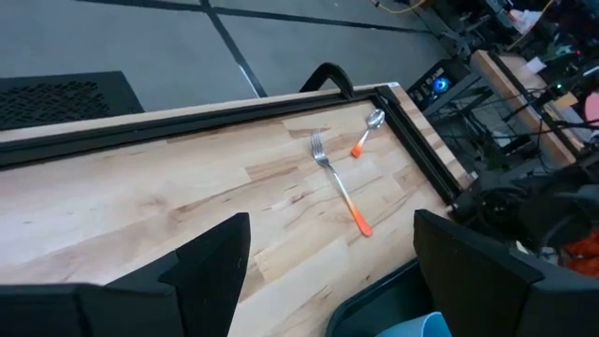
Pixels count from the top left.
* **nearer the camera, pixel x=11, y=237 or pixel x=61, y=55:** Pixel x=11, y=237
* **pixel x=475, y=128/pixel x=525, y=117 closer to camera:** Pixel x=525, y=117
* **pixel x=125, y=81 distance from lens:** 0.75 meters
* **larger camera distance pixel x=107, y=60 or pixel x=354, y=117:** Pixel x=107, y=60
